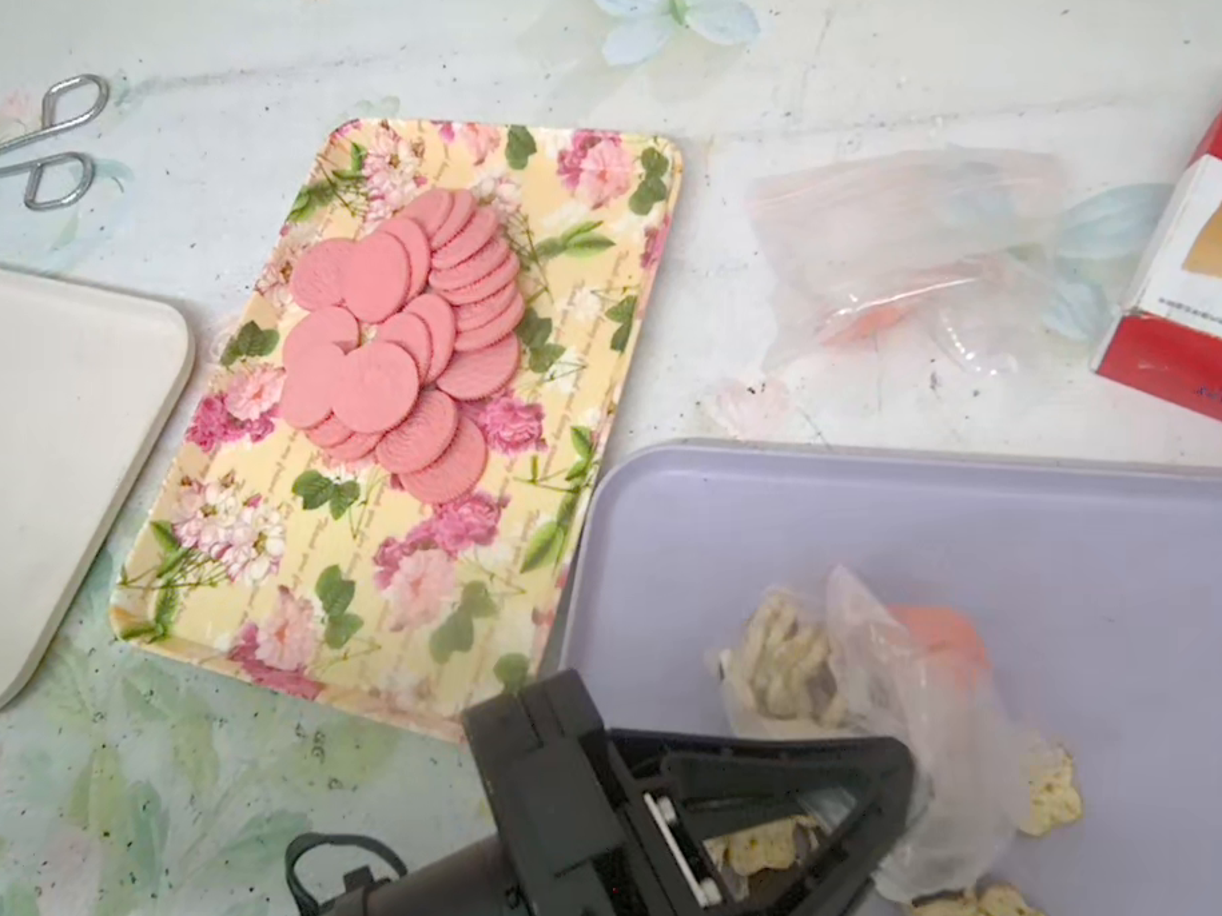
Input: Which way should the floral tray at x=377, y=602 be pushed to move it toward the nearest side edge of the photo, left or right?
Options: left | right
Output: left
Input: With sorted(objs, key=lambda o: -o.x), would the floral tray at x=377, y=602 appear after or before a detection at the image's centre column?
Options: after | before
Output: after
